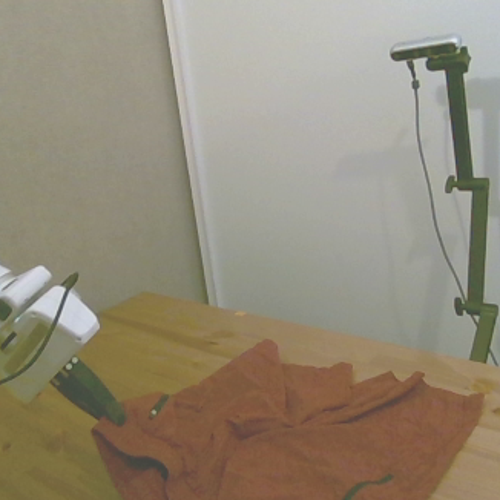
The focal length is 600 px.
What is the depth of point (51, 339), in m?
0.684
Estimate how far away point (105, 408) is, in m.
0.725
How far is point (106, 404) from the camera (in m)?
0.729
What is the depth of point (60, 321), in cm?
65.8
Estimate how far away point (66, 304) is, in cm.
67.4
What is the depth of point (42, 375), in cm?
72.8
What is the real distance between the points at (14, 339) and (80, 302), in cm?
9.9
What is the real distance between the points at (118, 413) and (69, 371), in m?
0.081
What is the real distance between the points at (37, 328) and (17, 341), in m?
0.045
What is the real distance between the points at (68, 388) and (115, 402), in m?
0.060
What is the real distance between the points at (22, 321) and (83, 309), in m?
0.069
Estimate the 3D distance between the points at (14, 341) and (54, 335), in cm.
7.3
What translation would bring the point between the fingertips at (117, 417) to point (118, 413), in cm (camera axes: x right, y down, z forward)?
0.3, -0.7, -0.5
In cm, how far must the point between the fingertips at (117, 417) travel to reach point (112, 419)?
1.5
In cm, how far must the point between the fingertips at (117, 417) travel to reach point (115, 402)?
2.0
